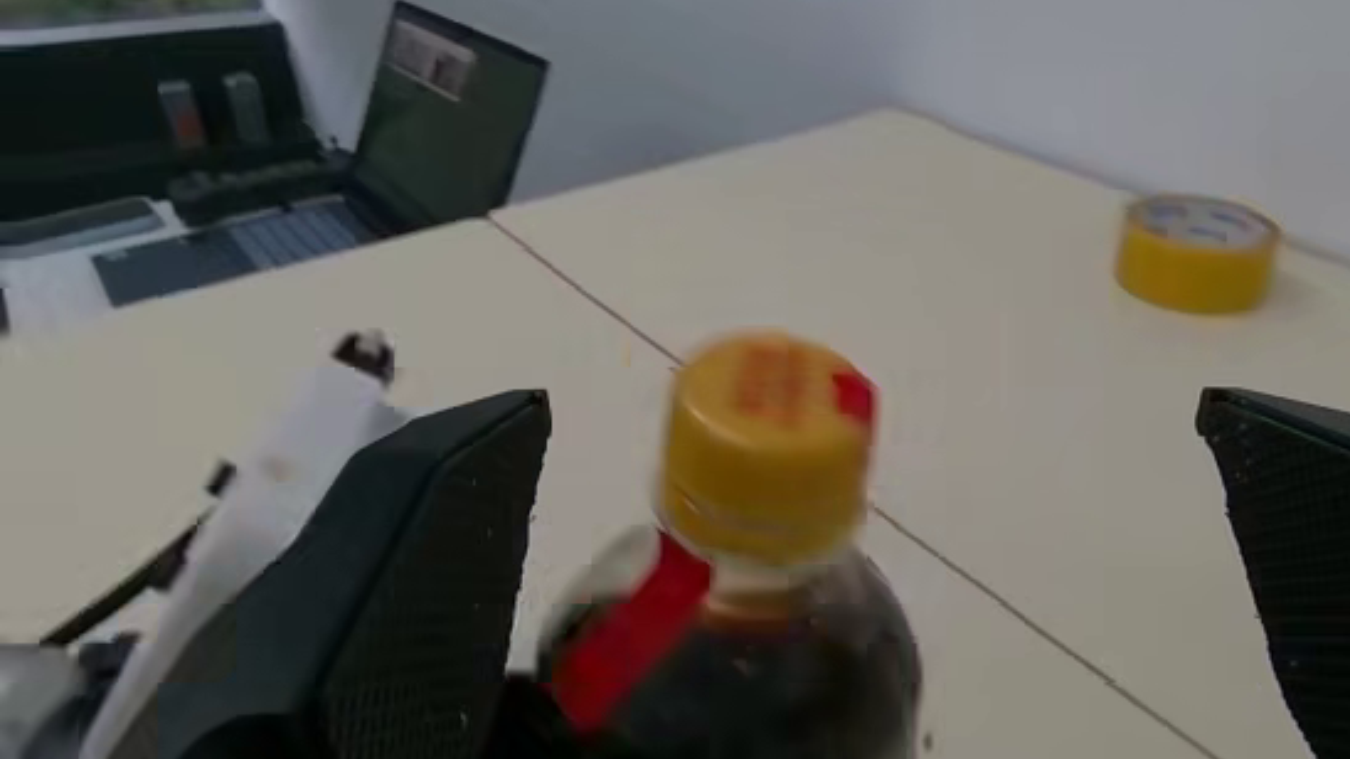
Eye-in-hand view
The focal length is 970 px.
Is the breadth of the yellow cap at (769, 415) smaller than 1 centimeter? No
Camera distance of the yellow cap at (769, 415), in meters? 0.111 meters
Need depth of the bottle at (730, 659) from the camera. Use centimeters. 12.3 centimeters
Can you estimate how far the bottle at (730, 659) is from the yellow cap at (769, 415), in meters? 0.035 meters
